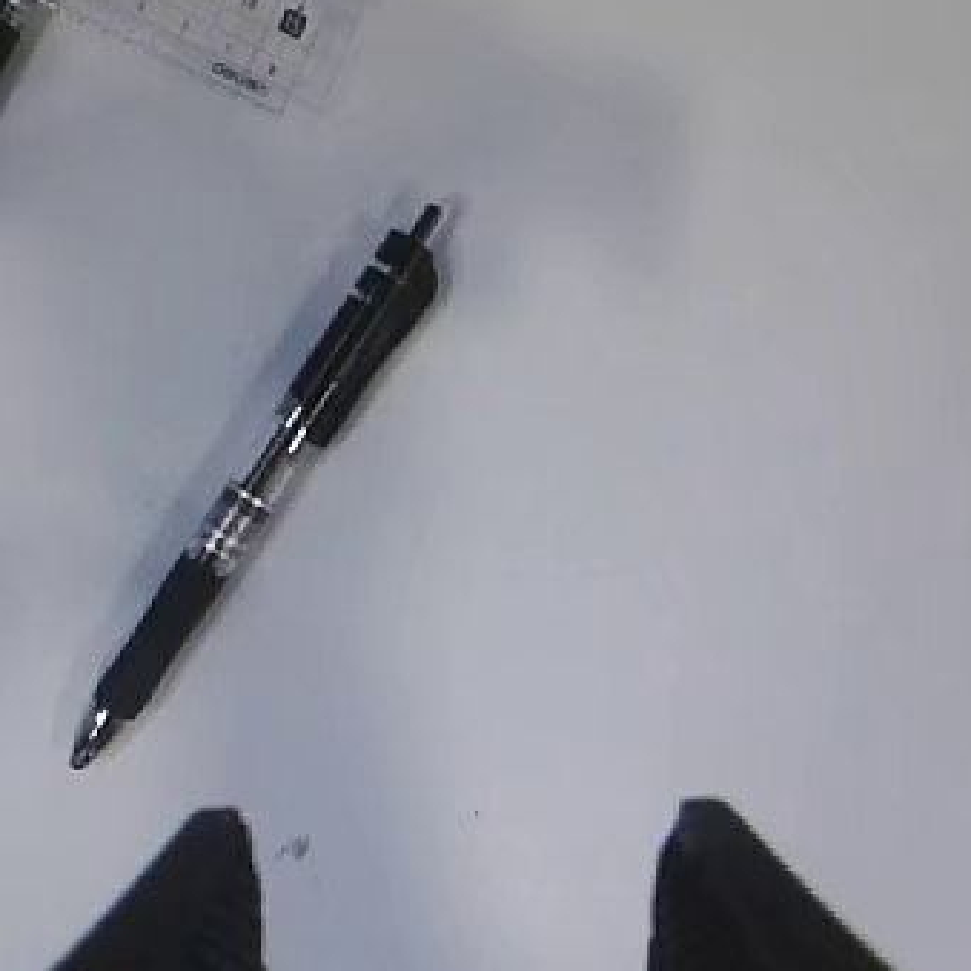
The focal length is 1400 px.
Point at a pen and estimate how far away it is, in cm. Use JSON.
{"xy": [393, 290], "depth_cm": 30.3}
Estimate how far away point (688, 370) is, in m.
0.315
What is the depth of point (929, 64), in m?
0.310
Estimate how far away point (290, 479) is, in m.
0.315
